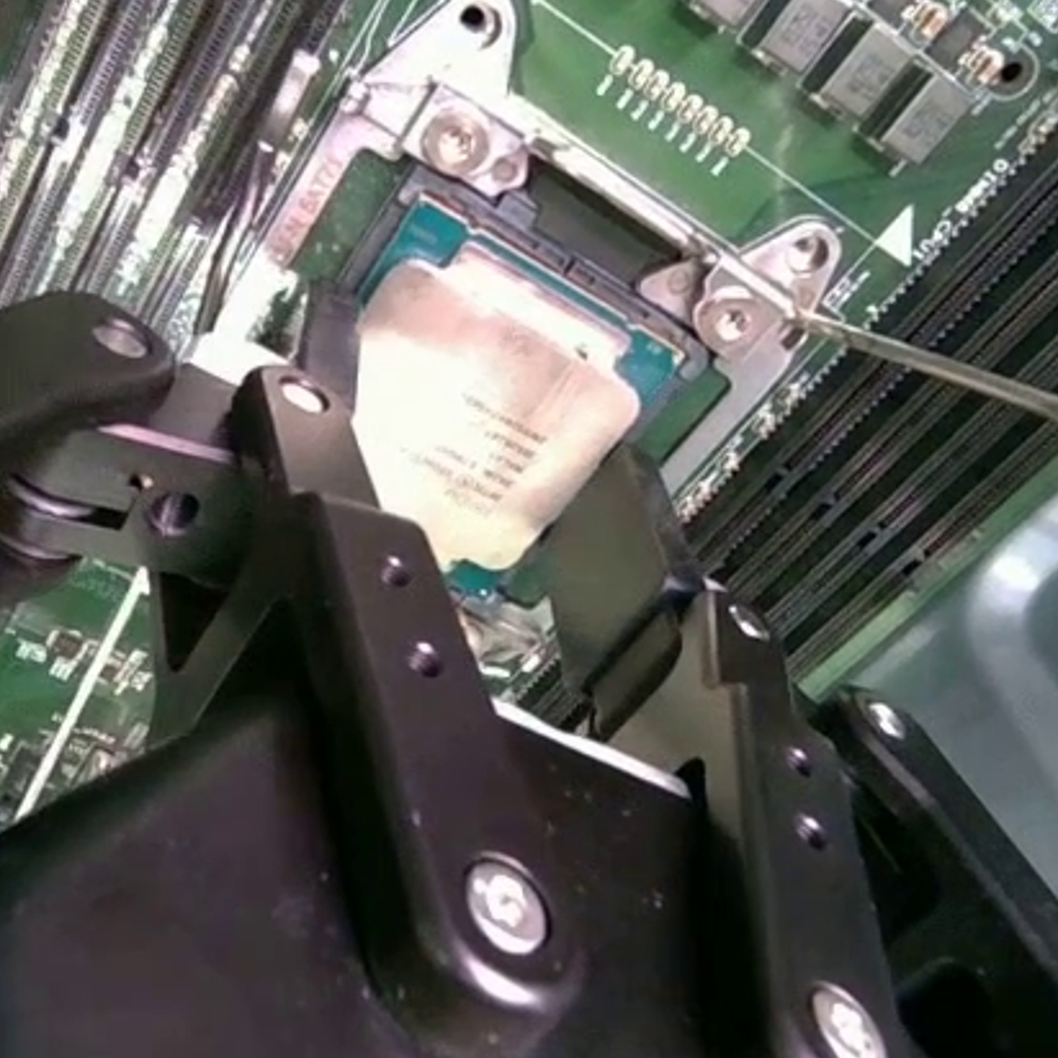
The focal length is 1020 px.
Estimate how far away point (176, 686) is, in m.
0.105
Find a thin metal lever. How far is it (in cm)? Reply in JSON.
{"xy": [1015, 392], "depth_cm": 10.9}
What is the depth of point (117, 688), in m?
0.193
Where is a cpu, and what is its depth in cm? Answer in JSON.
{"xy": [492, 423], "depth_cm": 15.2}
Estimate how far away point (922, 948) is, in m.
0.098
